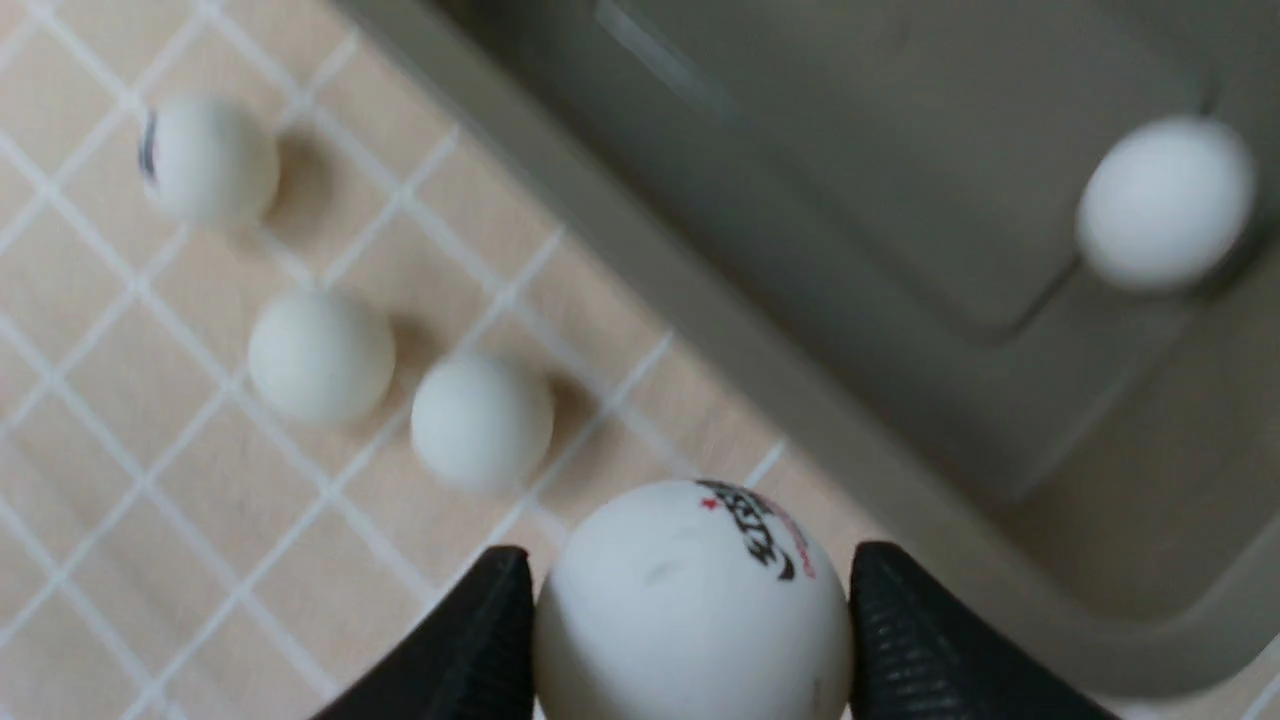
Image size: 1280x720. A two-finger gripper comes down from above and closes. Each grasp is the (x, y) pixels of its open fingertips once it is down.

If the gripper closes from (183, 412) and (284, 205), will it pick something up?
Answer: No

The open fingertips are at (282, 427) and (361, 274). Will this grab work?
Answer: Yes

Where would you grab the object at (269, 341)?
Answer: [[311, 458], [369, 267]]

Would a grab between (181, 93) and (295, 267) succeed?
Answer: Yes

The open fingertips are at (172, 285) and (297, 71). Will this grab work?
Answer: Yes

